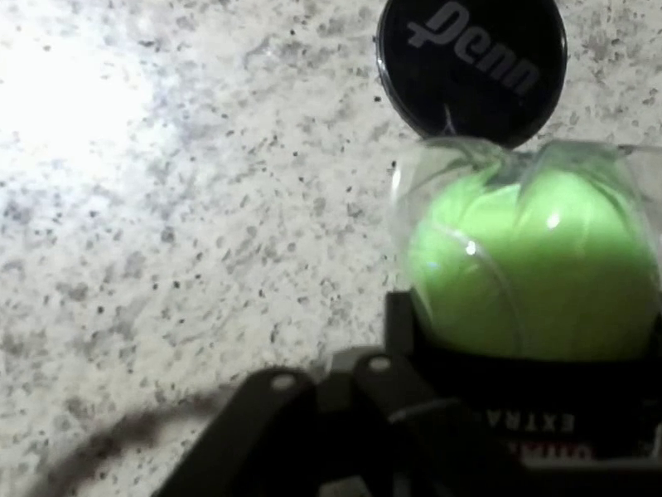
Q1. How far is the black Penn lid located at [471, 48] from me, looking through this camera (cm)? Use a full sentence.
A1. The camera sees the black Penn lid located at [471, 48] at a depth of 23.2 centimeters.

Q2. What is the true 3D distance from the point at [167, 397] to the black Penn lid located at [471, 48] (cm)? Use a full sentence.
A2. A straight line from the point at [167, 397] to the black Penn lid located at [471, 48] would be 17.6 centimeters long.

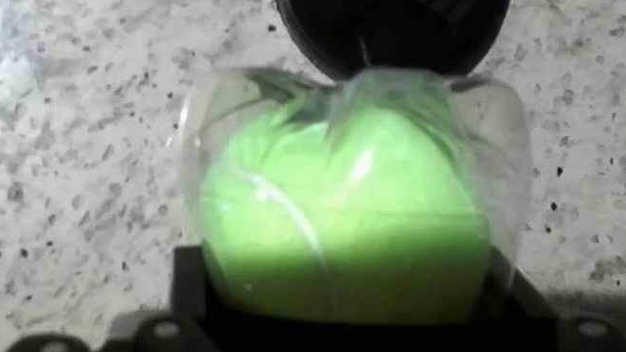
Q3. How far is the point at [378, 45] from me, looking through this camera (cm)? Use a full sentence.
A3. The camera sees the point at [378, 45] at a depth of 22.6 centimeters.

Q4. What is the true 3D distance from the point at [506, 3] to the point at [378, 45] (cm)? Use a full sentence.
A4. A straight line from the point at [506, 3] to the point at [378, 45] would be 4.6 centimeters long.

